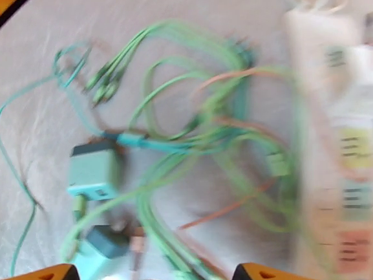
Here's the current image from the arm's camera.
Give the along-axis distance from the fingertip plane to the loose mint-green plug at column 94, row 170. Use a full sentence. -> Along the tool axis, the loose mint-green plug at column 94, row 170 sits beyond the tool tip by 0.117 meters.
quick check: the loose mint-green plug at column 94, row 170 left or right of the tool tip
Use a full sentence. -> Aligning the TCP with the loose mint-green plug at column 94, row 170 requires a shift to the left.
